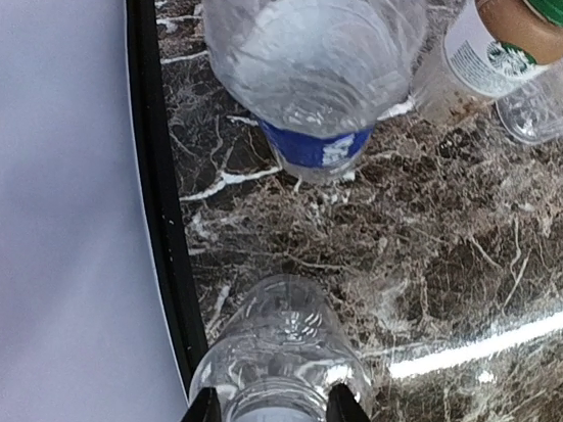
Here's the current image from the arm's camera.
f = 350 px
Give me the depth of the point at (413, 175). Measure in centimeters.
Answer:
About 24.4 cm.
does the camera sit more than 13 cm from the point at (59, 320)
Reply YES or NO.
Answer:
YES.
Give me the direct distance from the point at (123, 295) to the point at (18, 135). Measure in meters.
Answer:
About 0.136 m.
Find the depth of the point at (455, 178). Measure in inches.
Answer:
About 9.5 in.
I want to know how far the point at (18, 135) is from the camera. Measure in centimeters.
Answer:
About 15.4 cm.
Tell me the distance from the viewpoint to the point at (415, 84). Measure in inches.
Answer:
About 9.2 in.
